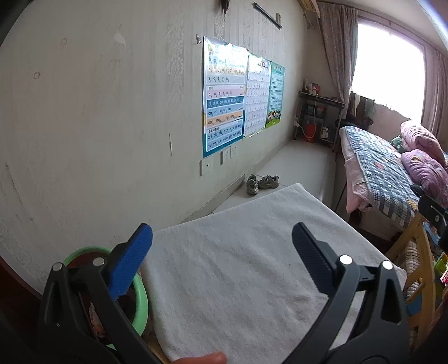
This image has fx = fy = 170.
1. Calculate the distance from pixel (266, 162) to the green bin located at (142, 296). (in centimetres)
159.4
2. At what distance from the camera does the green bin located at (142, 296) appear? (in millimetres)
222
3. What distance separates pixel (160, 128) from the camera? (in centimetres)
58.0
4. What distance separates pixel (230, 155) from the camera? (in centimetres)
105.5
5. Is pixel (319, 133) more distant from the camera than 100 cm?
yes
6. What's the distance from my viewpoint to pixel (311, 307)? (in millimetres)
224
